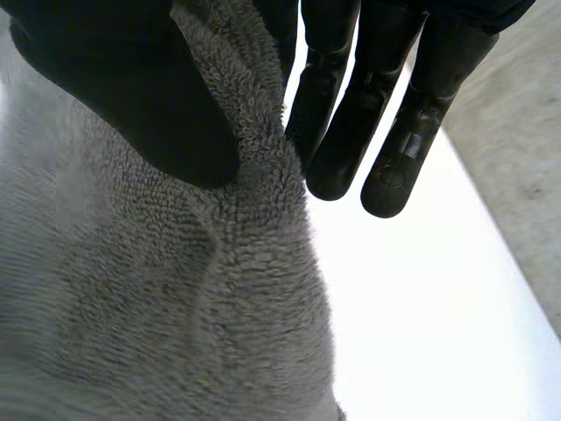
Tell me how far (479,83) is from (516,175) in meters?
0.167

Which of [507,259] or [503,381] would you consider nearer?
[503,381]

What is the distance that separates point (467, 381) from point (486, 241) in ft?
0.849

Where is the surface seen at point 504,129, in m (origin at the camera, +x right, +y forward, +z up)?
(0.373, 0.562, 0.129)

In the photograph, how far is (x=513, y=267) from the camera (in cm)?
54.9

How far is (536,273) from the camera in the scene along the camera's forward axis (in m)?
0.548

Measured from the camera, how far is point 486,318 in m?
0.431

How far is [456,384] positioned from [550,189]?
1.201 feet

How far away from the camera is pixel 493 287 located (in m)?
0.479

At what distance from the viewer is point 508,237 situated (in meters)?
0.571

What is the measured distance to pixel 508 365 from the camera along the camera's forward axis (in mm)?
407

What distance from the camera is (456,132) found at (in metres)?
0.616

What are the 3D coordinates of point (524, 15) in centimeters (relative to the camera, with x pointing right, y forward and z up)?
(38.0, 52.7, 29.6)

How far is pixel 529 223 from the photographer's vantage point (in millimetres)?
549

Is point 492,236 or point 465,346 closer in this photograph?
point 465,346

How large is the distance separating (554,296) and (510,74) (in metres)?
0.359

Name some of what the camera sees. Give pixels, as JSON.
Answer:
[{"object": "table", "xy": [412, 307]}, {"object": "towel", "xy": [194, 307]}]
